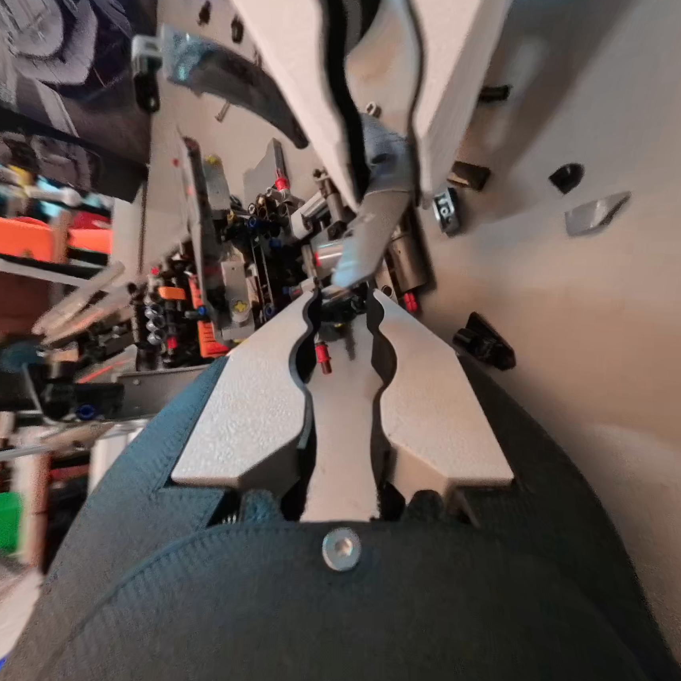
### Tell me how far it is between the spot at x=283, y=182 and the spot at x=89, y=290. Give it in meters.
0.158 meters.

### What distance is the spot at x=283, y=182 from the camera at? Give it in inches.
7.4 inches.

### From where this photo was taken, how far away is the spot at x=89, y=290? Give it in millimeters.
226 millimeters.

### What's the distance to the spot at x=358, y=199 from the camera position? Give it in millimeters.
99 millimeters.

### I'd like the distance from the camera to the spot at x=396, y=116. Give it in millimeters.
154 millimeters.

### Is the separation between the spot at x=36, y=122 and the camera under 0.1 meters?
Nope.

